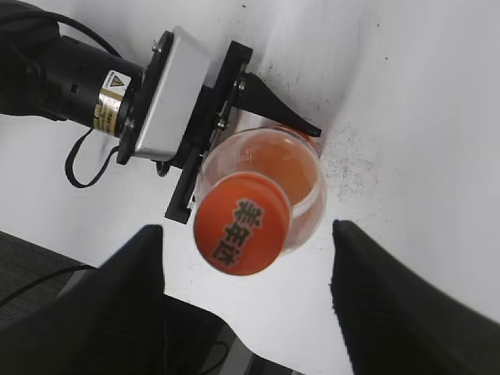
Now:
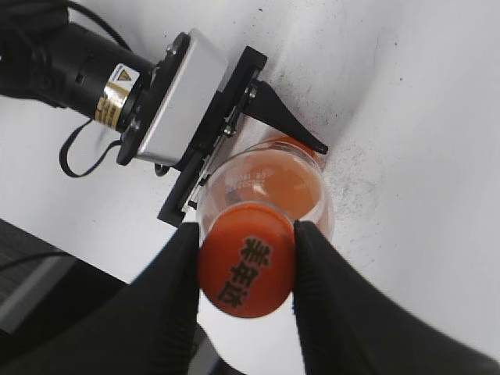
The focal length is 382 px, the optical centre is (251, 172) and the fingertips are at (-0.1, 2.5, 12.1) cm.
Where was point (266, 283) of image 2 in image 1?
[258, 243]
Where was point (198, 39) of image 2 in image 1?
[182, 35]
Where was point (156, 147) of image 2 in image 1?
[152, 142]
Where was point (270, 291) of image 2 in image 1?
[262, 250]
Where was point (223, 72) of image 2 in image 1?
[208, 64]
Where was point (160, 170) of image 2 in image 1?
[161, 170]
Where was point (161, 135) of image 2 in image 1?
[155, 130]
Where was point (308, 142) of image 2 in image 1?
[301, 127]
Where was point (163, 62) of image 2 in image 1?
[151, 61]
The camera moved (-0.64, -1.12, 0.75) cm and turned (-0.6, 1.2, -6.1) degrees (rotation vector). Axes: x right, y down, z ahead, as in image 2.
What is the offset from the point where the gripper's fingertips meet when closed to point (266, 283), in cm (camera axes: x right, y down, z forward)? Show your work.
In image 1: (258, 243)
Lens distortion: small
With the camera's turn undone = (258, 243) rotated by (0.6, -1.2, 6.1) degrees = (243, 239)
Shift in y = 239 - 283 = -44 px
Pixels from centre = 239 - 172 = 67 px
Depth = (focal length * move down - pixels from centre * move ahead) / shift = (382 * (-1.12) - 67 * 0.75) / (-44) = (-427.84 - 50.25) / (-44) = -478.09 / (-44) = 10.9 cm
Right of the camera = (x - centre x) * depth / focal length = (266 - 251) * 10.9 / 382 = 0.4 cm
Down from the camera = (y - centre y) * depth / focal length = (283 - 172) * 10.9 / 382 = 3.2 cm
From the fingertips = (right, down, depth) - fingertips = (0.4, 3.2, 10.9) - (-0.1, 2.5, 12.1) = (0.5, 0.7, -1.2) cm
If I closed now, would that point be between the fingertips? yes
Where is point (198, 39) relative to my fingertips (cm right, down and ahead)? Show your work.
In image 1: (182, 35)
Lens distortion: small
With the camera's turn undone = (182, 35) rotated by (0.6, -1.2, 6.1) degrees = (189, 23)
Shift in y = 23 - 39 = -16 px
Pixels from centre = 23 - 172 = -149 px
Depth = (focal length * move down - pixels from centre * move ahead) / shift = (382 * (-1.12) - (-149) * 0.75) / (-16) = (-427.84 - (-111.75)) / (-16) = -316.09 / (-16) = 19.8 cm
Right of the camera = (x - centre x) * depth / focal length = (198 - 251) * 19.8 / 382 = -2.7 cm
Down from the camera = (y - centre y) * depth / focal length = (39 - 172) * 19.8 / 382 = -6.9 cm
From the fingertips = (right, down, depth) - fingertips = (-2.7, -6.9, 19.8) - (-0.1, 2.5, 12.1) = (-2.6, -9.4, 7.7) cm
If I closed now, would that point be between the fingertips? no
